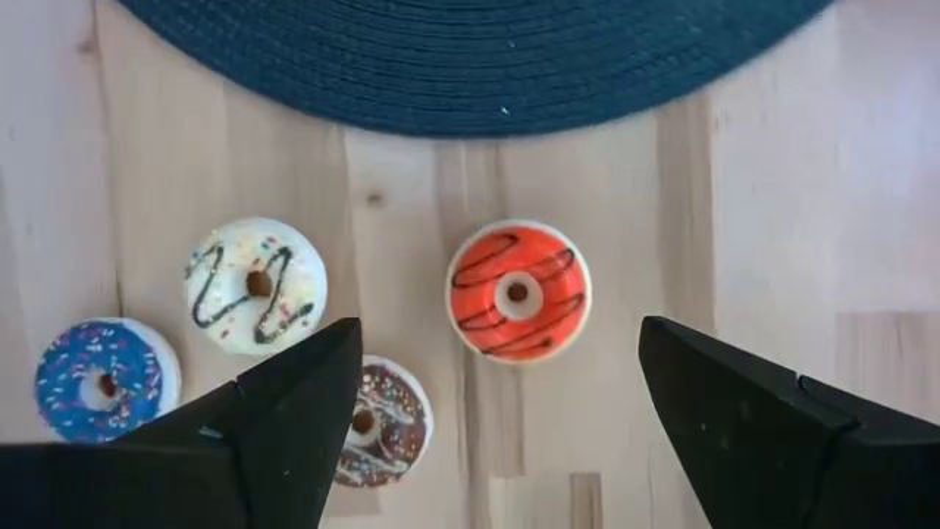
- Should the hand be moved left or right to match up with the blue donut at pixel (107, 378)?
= left
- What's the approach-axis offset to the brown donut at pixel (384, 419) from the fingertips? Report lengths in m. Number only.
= 0.040
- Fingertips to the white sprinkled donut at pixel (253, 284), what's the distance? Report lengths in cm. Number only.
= 10.7
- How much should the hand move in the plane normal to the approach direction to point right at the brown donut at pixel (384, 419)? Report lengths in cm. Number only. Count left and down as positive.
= +4.0, +5.3
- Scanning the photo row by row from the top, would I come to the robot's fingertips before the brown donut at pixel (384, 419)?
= Yes
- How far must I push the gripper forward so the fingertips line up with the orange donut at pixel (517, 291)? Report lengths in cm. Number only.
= 5.0
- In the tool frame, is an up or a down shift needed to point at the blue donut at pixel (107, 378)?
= down
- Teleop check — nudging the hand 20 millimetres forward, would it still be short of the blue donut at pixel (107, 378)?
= Yes
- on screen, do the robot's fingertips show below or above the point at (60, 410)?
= Above
